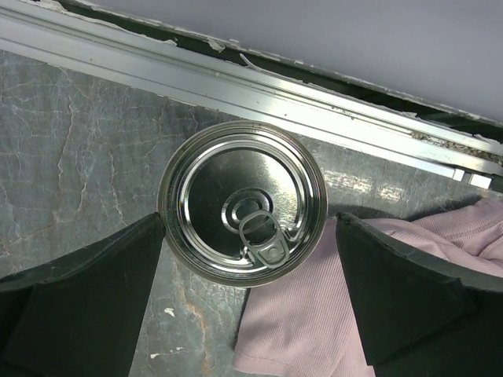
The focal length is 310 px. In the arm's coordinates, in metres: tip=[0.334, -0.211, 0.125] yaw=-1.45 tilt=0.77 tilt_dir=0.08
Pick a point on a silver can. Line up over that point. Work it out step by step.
Silver can: at (241, 200)
Going straight down, the gripper lands at: (247, 221)
Offset right in the image ~ -0.003 m
Offset up in the image ~ 0.010 m
Image right, in the arm's axes = (cos(yaw), sin(yaw)) = (cos(-1.45), sin(-1.45)) = (0.121, -0.993)
Image up, in the arm's axes = (-sin(yaw), cos(yaw)) = (0.993, 0.121)
Move = offset right * image right + offset up * image up = -0.003 * (0.121, -0.993) + 0.010 * (0.993, 0.121) = (0.010, 0.004) m
Target = tip + move = (0.334, -0.211) + (0.010, 0.004) = (0.344, -0.207) m
Distance to move = sqrt(0.010**2 + 0.004**2) = 0.011 m
Lined up before moving (within 0.02 m)? 0.011 < 0.02, so yes
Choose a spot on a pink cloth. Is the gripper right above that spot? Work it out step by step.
Pink cloth: at (297, 330)
Going straight down, the gripper lands at: (247, 221)
Offset right in the image ~ 0.043 m
Offset up in the image ~ -0.105 m
Image right, in the arm's axes = (cos(yaw), sin(yaw)) = (cos(-1.45), sin(-1.45)) = (0.121, -0.993)
Image up, in the arm's axes = (-sin(yaw), cos(yaw)) = (0.993, 0.121)
Move = offset right * image right + offset up * image up = 0.043 * (0.121, -0.993) + (-0.105) * (0.993, 0.121) = (-0.099, -0.055) m
Target = tip + move = (0.334, -0.211) + (-0.099, -0.055) = (0.235, -0.266) m
Distance to move = sqrt((-0.099)**2 + (-0.055)**2) = 0.113 m
Lined up (within 0.02 m)? 0.113 >= 0.02, so no
